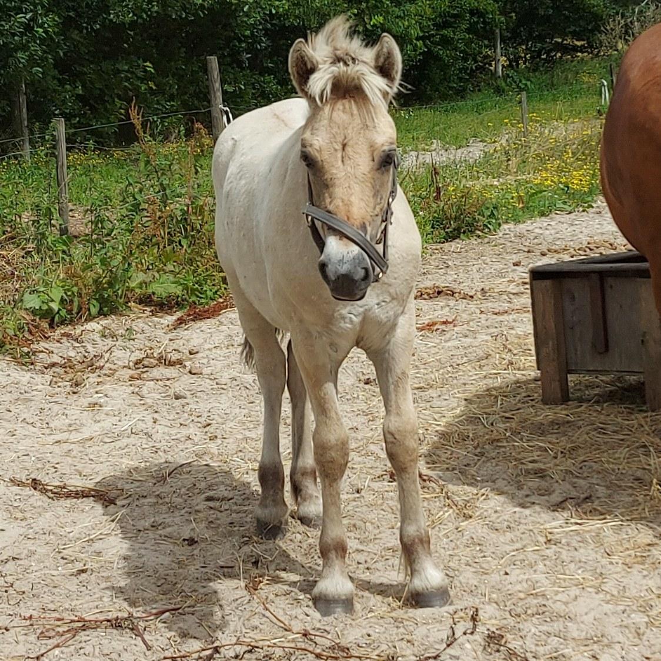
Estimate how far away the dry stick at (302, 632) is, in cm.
317.6
